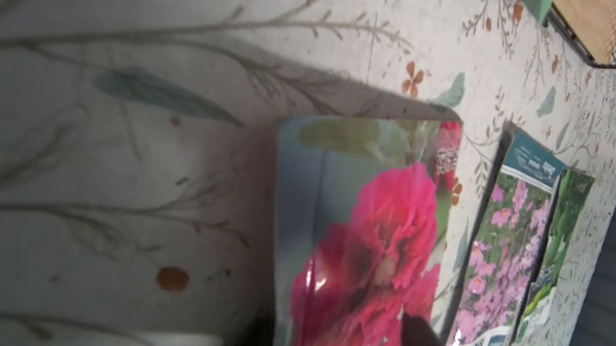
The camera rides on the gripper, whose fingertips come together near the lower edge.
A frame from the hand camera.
sideways alignment to the pink hollyhock bag at <341, 280> = 0.2 cm to the right
